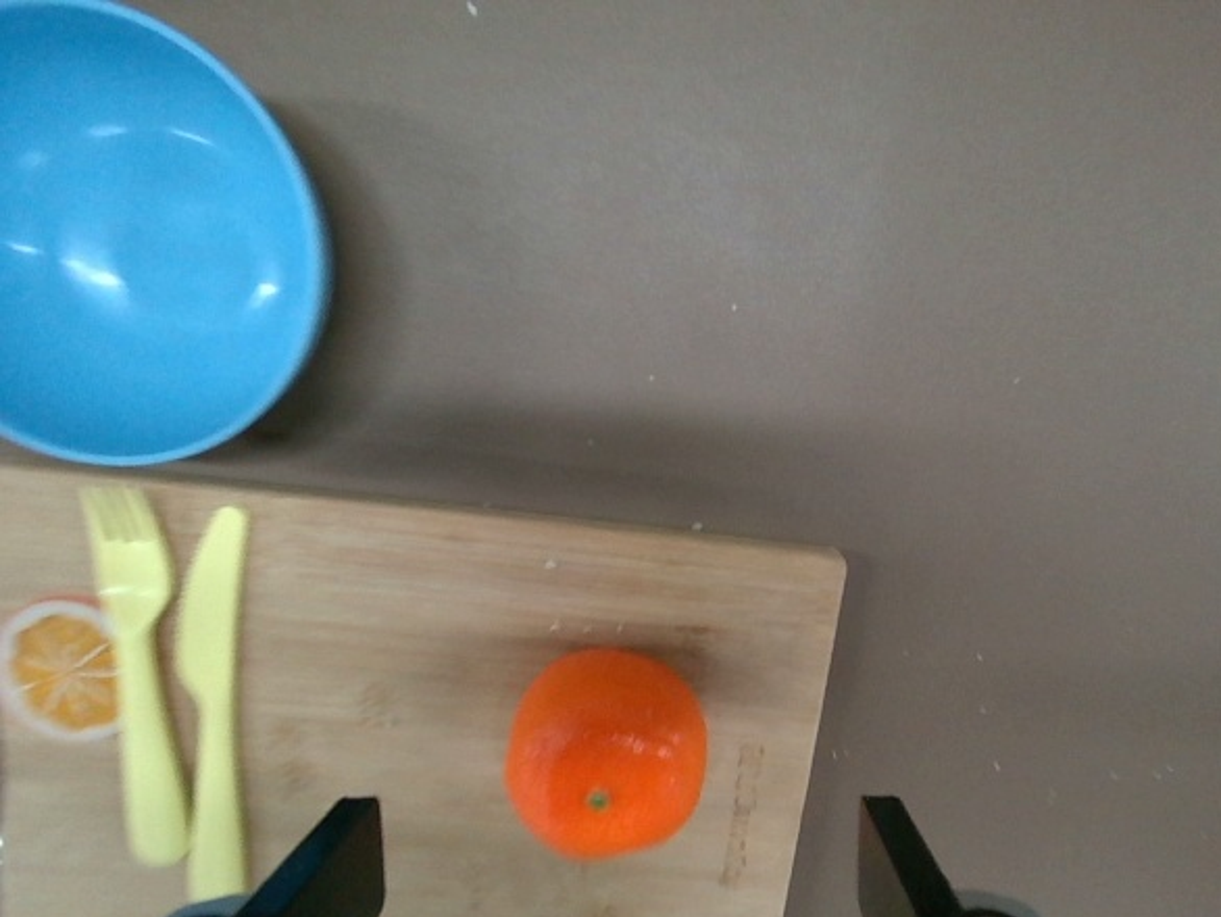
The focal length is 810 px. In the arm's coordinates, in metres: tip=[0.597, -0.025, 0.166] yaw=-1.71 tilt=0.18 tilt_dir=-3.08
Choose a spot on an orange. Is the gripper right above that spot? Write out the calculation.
Orange: at (609, 738)
Where the gripper would land: (632, 563)
Error right in the image ≈ -0.009 m
Error up in the image ≈ -0.043 m
Image right, in the arm's axes = (cos(yaw), sin(yaw)) = (cos(-1.71), sin(-1.71)) = (-0.139, -0.990)
Image up, in the arm's axes = (-sin(yaw), cos(yaw)) = (0.990, -0.139)
Move = error right × image right + error up × image up = -0.009 × (-0.139, -0.990) + (-0.043) × (0.990, -0.139) = (-0.041, 0.015) m
Target = tip + move = (0.597, -0.025) + (-0.041, 0.015) = (0.556, -0.010) m
Length of the move = √((-0.041)² + 0.015²) = 0.044 m
Lined up (within 0.02 m)? 0.044 ≥ 0.02, so no
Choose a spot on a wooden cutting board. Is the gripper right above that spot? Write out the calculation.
Wooden cutting board: at (401, 624)
Where the gripper would land: (632, 563)
Error right in the image ≈ -0.092 m
Error up in the image ≈ -0.021 m
Image right, in the arm's axes = (cos(yaw), sin(yaw)) = (cos(-1.71), sin(-1.71)) = (-0.139, -0.990)
Image up, in the arm's axes = (-sin(yaw), cos(yaw)) = (0.990, -0.139)
Move = error right × image right + error up × image up = -0.092 × (-0.139, -0.990) + (-0.021) × (0.990, -0.139) = (-0.008, 0.094) m
Target = tip + move = (0.597, -0.025) + (-0.008, 0.094) = (0.589, 0.069) m
Length of the move = √((-0.008)² + 0.094²) = 0.094 m
Lined up (within 0.02 m)? 0.094 ≥ 0.02, so no
